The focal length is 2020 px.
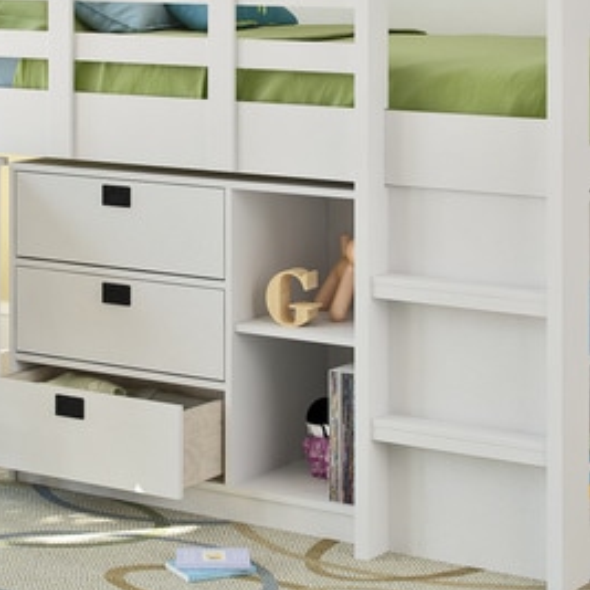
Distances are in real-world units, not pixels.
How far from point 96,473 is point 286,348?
16.8 inches

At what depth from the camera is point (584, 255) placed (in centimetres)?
324

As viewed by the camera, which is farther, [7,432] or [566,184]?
[7,432]

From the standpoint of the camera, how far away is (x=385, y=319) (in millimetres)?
3427

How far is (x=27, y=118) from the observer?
382 centimetres

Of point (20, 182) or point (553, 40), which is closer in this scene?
point (553, 40)

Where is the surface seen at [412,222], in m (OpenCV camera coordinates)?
(0.20, -0.12, 3.41)

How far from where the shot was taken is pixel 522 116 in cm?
326

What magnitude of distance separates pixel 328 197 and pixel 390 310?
321mm

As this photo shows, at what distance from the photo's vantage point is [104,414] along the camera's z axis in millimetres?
3631

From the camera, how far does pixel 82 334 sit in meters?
3.76

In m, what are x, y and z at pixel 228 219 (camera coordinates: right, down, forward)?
(-0.12, -0.13, 3.56)

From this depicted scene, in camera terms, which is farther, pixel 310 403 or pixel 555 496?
pixel 310 403

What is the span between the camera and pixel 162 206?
143 inches

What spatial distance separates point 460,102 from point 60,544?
3.35 feet

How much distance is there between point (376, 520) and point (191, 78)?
0.85m

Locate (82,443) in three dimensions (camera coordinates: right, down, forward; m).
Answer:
(-0.39, 0.27, 3.66)

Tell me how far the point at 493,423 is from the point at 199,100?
78cm

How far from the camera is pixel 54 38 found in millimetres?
3740

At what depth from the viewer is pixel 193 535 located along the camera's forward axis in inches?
141

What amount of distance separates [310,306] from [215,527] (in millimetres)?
436
